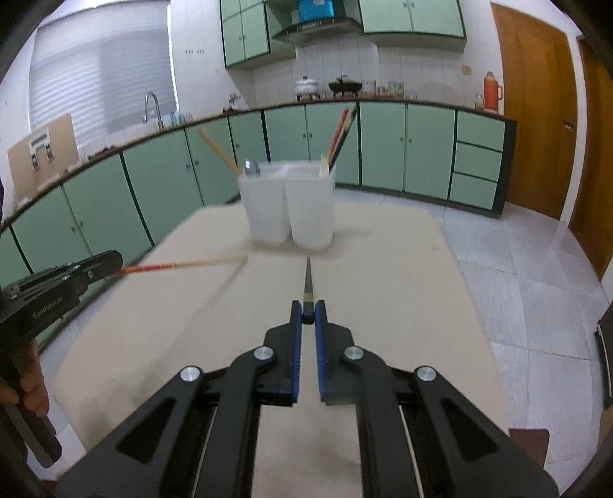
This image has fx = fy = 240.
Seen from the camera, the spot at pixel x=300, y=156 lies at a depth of 2.005 metres.
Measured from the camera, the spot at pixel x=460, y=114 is 1.127 metres away.
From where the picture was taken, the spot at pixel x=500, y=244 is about 1.120 metres away.
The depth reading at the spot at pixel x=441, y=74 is 1.341 metres.
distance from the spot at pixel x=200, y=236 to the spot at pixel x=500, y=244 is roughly 1.585 metres
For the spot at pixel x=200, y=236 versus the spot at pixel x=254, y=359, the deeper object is the spot at pixel x=200, y=236.
